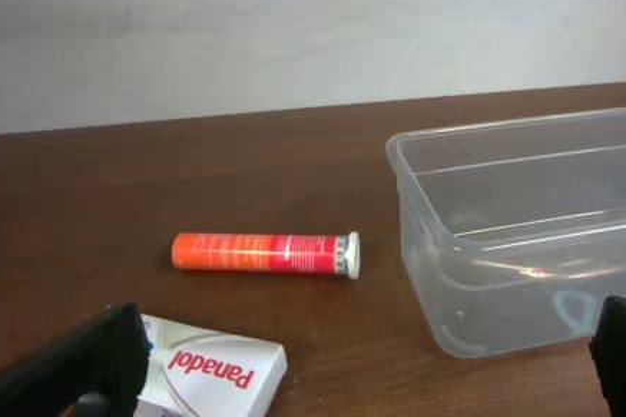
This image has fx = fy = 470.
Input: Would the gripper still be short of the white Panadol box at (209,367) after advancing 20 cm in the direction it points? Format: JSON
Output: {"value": false}
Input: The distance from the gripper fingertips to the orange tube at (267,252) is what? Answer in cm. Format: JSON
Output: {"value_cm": 26.1}
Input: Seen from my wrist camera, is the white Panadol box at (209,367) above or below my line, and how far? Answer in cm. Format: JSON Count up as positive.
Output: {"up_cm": -13.9}
